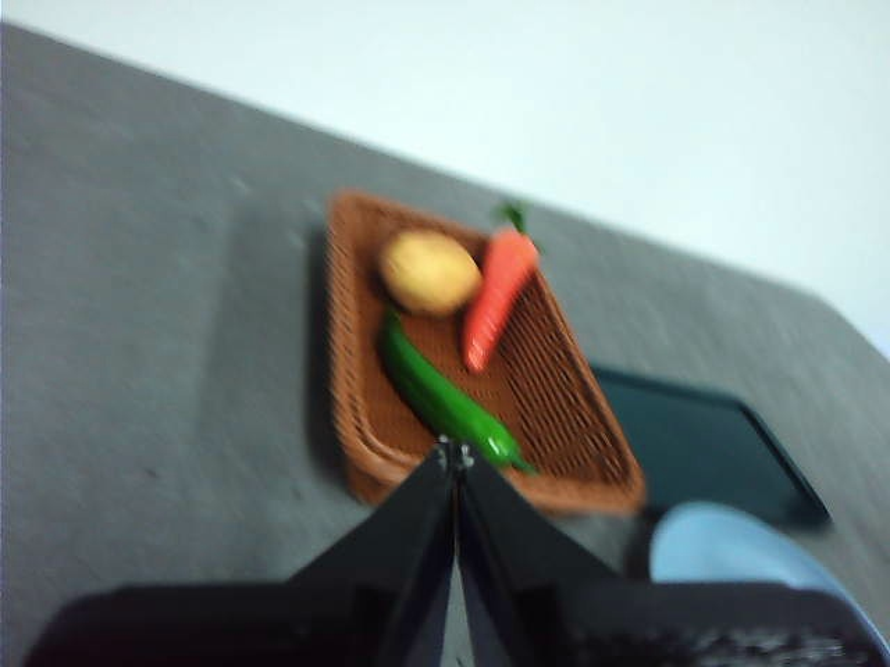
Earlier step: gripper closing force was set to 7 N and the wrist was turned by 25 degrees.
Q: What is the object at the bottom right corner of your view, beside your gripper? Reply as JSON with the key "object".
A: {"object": "light-blue rounded dish, possibly a bowl"}
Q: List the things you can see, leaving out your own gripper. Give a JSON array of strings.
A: ["woven container", "yellow potato-like item", "red-orange carrot-like item with a green top", "long green vegetable", "dark flat tray-like object", "light-blue rounded dish", "grey surface"]
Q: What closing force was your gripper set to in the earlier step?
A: The gripper closing force was set to 7 N.
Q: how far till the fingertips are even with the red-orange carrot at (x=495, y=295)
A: 378 mm
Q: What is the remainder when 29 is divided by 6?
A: The remainder is 5.
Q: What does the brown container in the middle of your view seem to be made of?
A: Woven wicker or wicker-like plastic
